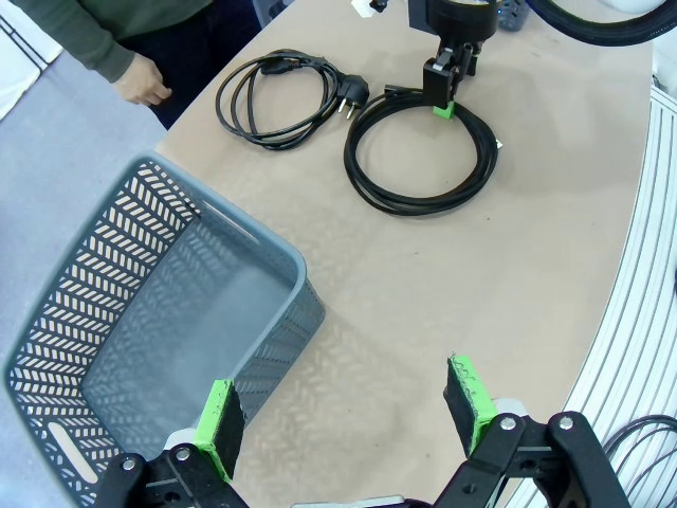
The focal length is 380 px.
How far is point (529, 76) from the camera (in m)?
0.42
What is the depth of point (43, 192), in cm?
160.6
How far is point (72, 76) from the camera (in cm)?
191.4
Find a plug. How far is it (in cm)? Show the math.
Position in the image: (353, 89)
Edges: (337, 97), (367, 97)
Span in pixels = 367 - 337 = 30 px
Real span ≈ 3.6 cm
Depth = focal length * real span / span in pixels = 380 * 3.6 / 30 = 45.6 cm
